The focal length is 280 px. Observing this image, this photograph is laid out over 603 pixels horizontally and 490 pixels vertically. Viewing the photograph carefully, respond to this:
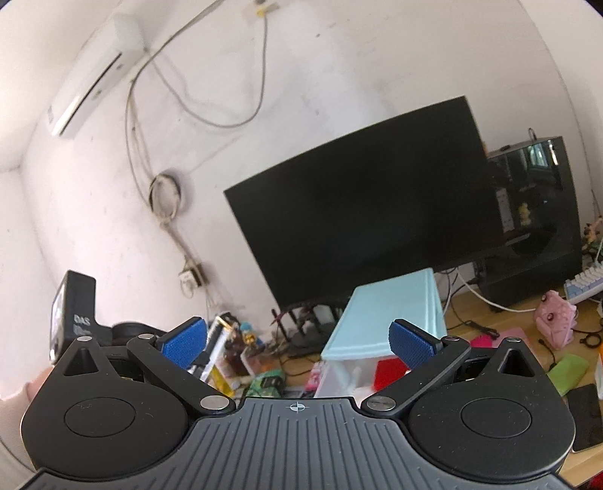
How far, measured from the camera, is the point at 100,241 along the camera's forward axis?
54.28 inches

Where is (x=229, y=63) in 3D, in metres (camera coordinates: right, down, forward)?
(-0.252, -0.697, 0.845)

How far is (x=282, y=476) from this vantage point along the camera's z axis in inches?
1.44

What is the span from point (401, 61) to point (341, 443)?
96.2 centimetres

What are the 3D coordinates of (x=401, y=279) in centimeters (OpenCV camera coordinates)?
(19.4, 5.0, 50.9)

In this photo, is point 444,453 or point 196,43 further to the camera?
point 196,43

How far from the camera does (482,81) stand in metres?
0.628

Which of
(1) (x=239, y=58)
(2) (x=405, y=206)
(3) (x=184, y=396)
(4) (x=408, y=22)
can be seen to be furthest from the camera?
(1) (x=239, y=58)

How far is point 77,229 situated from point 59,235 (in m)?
0.370

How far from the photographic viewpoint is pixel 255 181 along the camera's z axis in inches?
24.57

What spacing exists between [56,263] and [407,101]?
2607 millimetres

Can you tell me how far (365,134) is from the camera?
52.2cm

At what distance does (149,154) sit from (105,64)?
1.704 ft

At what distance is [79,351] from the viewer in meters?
0.068

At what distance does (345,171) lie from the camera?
0.562m

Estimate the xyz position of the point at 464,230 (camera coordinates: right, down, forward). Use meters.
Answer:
(0.355, -0.049, 0.531)

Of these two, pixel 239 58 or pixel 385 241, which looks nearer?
pixel 385 241

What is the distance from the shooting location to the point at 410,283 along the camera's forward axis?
479 mm

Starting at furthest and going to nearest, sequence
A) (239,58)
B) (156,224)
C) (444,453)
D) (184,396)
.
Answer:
(156,224), (239,58), (184,396), (444,453)

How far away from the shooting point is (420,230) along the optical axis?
56.1 cm

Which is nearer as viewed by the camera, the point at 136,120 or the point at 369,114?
the point at 369,114

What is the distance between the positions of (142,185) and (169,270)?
1.382 ft

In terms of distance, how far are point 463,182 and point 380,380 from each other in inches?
16.38
